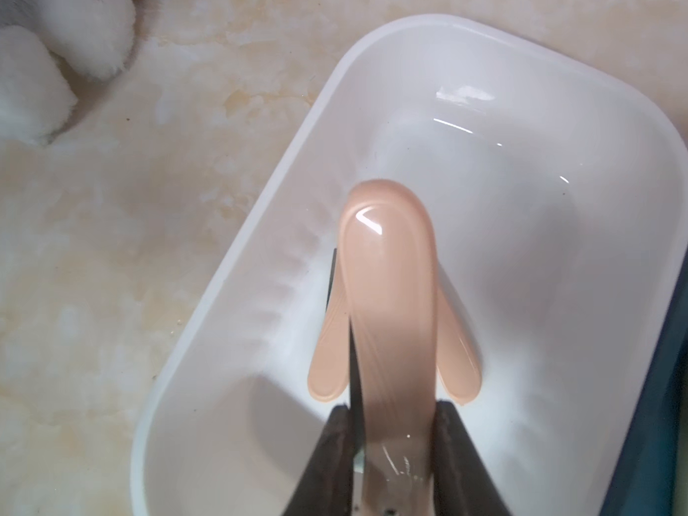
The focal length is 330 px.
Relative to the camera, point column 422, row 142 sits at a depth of 20.5cm.
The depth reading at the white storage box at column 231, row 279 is 15.3cm.
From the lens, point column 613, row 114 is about 13.4cm away.
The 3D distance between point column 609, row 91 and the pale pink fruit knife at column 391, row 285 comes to 14.2cm.
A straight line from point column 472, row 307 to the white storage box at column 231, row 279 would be 12.7cm long.
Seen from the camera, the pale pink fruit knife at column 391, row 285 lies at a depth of 7.6cm.
